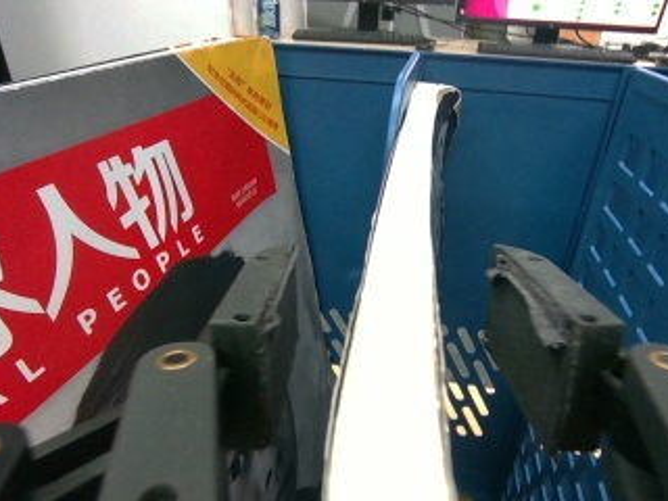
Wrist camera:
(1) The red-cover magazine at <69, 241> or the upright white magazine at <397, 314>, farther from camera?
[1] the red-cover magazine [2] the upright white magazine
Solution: [1]
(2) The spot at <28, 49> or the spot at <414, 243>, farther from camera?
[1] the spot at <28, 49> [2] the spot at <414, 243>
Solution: [1]
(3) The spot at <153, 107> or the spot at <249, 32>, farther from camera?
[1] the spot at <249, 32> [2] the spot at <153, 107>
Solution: [1]
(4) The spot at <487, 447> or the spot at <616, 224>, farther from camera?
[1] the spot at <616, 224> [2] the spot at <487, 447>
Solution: [2]
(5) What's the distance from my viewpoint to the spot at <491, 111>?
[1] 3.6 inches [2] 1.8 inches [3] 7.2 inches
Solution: [3]
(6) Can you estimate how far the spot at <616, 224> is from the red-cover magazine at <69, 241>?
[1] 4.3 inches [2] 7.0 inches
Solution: [2]
